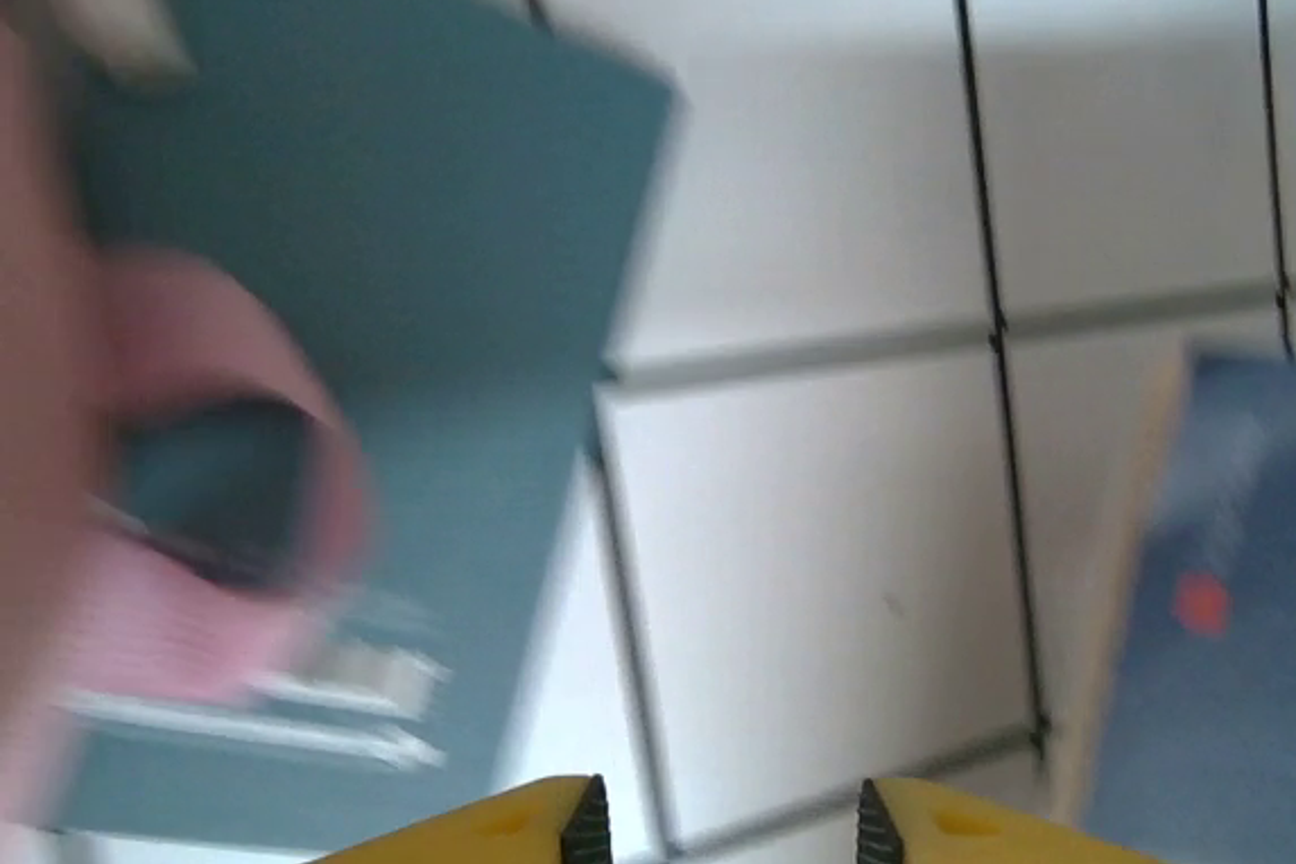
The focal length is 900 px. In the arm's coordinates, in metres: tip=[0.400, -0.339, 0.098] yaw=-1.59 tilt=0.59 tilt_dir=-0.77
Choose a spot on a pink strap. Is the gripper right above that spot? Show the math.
Pink strap: at (213, 476)
Where the gripper would land: (541, 652)
Error right in the image ≈ -0.055 m
Error up in the image ≈ 0.035 m
Image right, in the arm's axes = (cos(yaw), sin(yaw)) = (cos(-1.59), sin(-1.59)) = (-0.019, -1.000)
Image up, in the arm's axes = (-sin(yaw), cos(yaw)) = (1.000, -0.019)
Move = error right · image right + error up · image up = -0.055 · (-0.019, -1.000) + 0.035 · (1.000, -0.019) = (0.036, 0.054) m
Goal = tip + move = (0.400, -0.339) + (0.036, 0.054) = (0.436, -0.285) m
Length of the move = √(0.036² + 0.054²) = 0.065 m
Lined up (within 0.02 m)? 0.065 ≥ 0.02, so no
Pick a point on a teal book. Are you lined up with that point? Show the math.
Teal book: at (340, 331)
Where the gripper would land: (541, 652)
Error right in the image ≈ -0.035 m
Error up in the image ≈ 0.058 m
Image right, in the arm's axes = (cos(yaw), sin(yaw)) = (cos(-1.59), sin(-1.59)) = (-0.019, -1.000)
Image up, in the arm's axes = (-sin(yaw), cos(yaw)) = (1.000, -0.019)
Move = error right · image right + error up · image up = -0.035 · (-0.019, -1.000) + 0.058 · (1.000, -0.019) = (0.059, 0.034) m
Goal = tip + move = (0.400, -0.339) + (0.059, 0.034) = (0.459, -0.305) m
Length of the move = √(0.059² + 0.034²) = 0.068 m
Lined up (within 0.02 m)? 0.068 ≥ 0.02, so no
